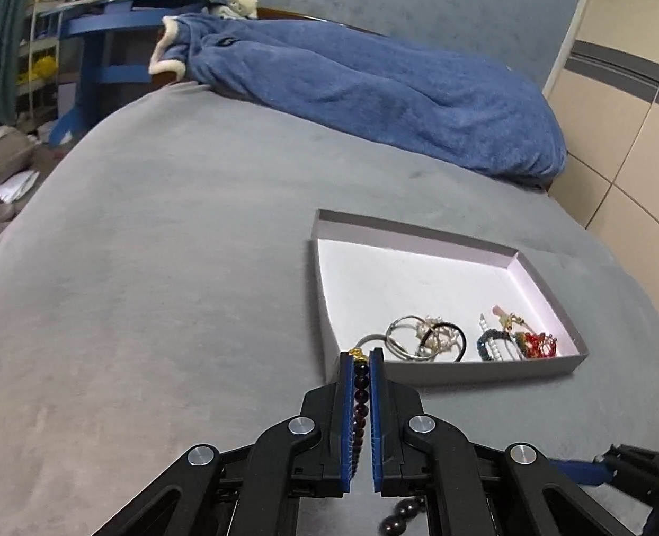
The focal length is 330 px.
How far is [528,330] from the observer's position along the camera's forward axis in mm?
326

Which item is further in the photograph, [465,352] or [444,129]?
[444,129]

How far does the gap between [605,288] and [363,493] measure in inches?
26.13

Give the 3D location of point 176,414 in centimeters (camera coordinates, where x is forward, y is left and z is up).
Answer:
(17.4, 9.8, -8.9)

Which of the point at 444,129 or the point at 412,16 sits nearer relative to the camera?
the point at 444,129

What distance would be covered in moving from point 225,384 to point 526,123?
3.660 ft

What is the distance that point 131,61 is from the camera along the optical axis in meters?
1.242

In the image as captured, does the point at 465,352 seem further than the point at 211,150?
No

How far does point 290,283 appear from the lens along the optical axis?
0.977 ft

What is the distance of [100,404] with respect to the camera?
0.519 feet

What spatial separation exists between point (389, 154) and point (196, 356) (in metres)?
0.662

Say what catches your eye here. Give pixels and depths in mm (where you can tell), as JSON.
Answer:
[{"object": "blue desk", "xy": [114, 26]}, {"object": "box", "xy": [469, 374], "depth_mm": 232}, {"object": "blue blanket", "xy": [363, 85], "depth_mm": 846}]

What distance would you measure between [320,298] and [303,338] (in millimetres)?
34

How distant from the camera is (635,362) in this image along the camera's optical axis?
32.8 cm

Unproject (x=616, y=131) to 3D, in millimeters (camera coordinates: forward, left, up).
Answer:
(1035, -1390, 710)

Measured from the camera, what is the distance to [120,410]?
16.2cm

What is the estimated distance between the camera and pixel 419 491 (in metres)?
0.062

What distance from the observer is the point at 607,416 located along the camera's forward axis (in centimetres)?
23.6
